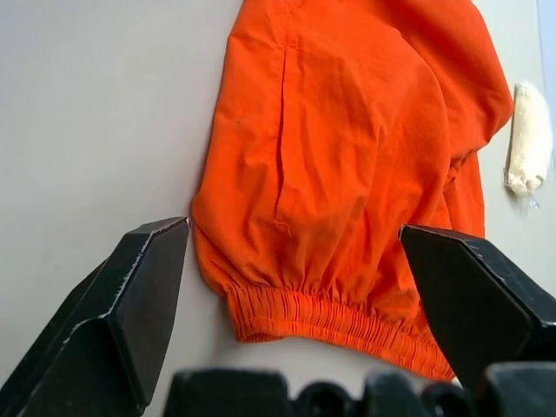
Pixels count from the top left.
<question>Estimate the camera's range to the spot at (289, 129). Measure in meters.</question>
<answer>Roughly 0.172 m.</answer>
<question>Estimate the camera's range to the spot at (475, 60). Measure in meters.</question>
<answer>Roughly 0.259 m.</answer>
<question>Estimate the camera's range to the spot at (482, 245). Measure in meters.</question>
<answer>Roughly 0.072 m.</answer>
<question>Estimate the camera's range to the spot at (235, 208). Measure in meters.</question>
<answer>Roughly 0.150 m.</answer>
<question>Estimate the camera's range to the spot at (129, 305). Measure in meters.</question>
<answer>Roughly 0.061 m.</answer>
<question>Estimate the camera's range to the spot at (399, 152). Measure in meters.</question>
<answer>Roughly 0.209 m.</answer>
